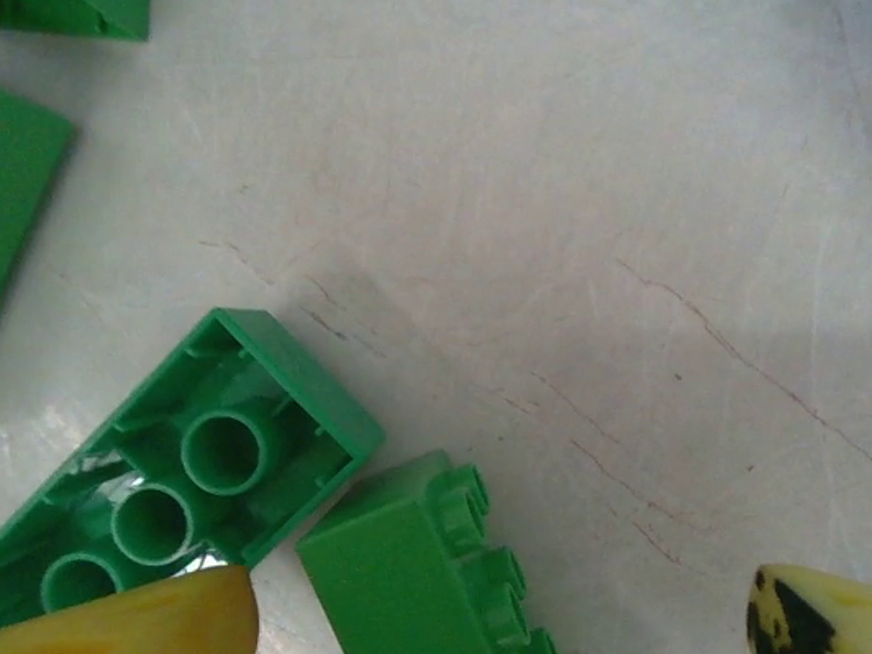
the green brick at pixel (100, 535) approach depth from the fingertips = 0.6 inches.
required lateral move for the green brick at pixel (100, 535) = Left.
